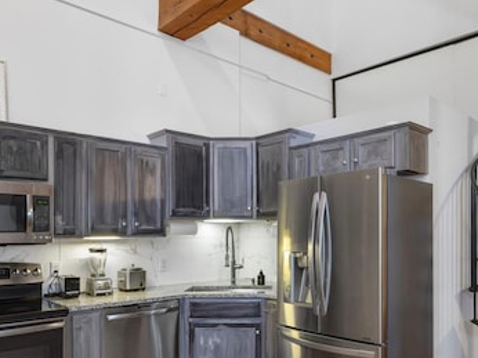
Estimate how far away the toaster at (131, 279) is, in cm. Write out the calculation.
Edge pixels: (117, 279), (146, 279)
Physical size ≈ 26.1 cm
Apparent size = 146 − 117 = 29 px
Focal length ≈ 430 px
Depth = focal length × physical size ÷ apparent size = 430 × 26.1 ÷ 29 = 387.0 cm
